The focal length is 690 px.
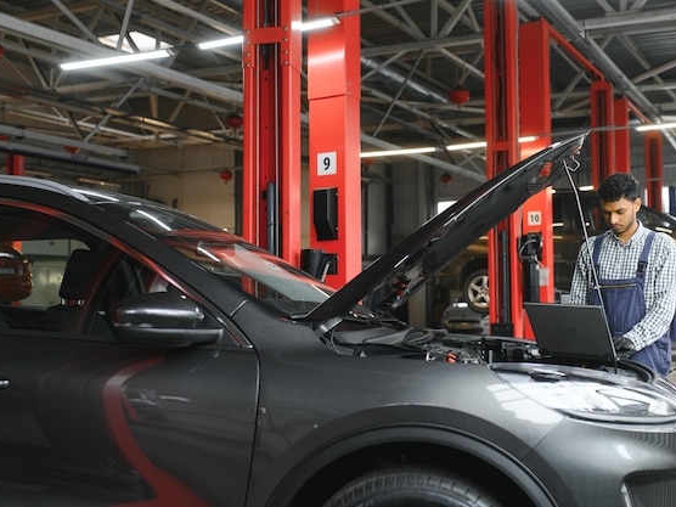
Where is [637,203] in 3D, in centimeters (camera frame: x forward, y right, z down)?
(275, 120, -20)

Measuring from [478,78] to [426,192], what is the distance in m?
6.07

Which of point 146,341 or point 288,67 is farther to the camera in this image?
point 288,67

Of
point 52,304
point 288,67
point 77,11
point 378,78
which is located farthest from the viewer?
point 378,78

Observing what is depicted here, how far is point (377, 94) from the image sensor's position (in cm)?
1217

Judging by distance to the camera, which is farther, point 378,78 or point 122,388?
point 378,78

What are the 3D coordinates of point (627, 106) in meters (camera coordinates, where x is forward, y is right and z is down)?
(12.80, 5.40, -2.74)

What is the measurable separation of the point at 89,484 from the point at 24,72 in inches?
547

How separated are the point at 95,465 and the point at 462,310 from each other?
967 centimetres

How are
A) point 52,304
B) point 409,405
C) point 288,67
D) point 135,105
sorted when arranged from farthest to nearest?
point 135,105 > point 288,67 > point 52,304 > point 409,405

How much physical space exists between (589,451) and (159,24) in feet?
29.6

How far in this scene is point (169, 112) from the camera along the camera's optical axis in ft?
60.3

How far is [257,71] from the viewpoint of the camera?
485 cm

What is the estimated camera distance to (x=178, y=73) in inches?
374

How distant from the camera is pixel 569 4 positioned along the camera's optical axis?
31.4ft

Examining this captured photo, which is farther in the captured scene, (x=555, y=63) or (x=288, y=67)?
(x=555, y=63)

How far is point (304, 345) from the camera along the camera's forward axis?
173 centimetres

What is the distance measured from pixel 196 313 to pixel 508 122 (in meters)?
6.30

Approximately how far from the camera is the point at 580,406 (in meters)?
1.58

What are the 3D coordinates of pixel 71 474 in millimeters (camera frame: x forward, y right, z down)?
(1718, -654, 542)

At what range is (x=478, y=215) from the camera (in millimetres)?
2258

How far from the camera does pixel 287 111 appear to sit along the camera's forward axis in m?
4.77

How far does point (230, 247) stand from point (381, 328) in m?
0.55
